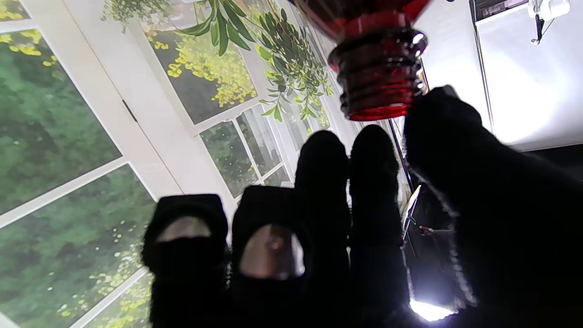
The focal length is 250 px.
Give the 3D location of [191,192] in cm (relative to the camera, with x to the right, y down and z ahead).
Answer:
(-20.5, 5.9, 47.8)

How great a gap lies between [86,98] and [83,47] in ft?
0.247

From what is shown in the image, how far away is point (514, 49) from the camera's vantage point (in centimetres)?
237.4

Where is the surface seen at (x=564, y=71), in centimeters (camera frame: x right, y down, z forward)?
(250.4, -85.3, 227.6)

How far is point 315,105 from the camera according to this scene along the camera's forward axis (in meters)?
0.824

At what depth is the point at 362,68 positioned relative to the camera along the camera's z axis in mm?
93

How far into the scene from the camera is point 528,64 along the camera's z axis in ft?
7.819

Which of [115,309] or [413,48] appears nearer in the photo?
[413,48]

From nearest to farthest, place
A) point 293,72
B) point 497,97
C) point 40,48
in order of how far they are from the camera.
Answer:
1. point 40,48
2. point 293,72
3. point 497,97

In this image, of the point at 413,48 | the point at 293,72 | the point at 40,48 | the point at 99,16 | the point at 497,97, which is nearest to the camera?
the point at 413,48

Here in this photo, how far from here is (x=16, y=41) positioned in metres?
0.307

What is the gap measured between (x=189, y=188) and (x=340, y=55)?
1.469 feet

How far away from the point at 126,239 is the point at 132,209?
0.048m

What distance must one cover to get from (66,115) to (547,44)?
11.130ft

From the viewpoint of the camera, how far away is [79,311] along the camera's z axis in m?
0.344

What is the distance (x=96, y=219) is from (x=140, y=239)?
0.238 feet

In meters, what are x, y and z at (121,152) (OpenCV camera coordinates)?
(-0.279, -0.015, 0.391)

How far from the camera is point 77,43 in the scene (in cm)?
35.4

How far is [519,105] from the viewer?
2.618 meters

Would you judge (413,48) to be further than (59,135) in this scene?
No

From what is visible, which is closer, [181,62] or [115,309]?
[115,309]

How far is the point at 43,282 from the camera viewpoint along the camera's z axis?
0.316 metres

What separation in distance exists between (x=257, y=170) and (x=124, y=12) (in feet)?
1.265
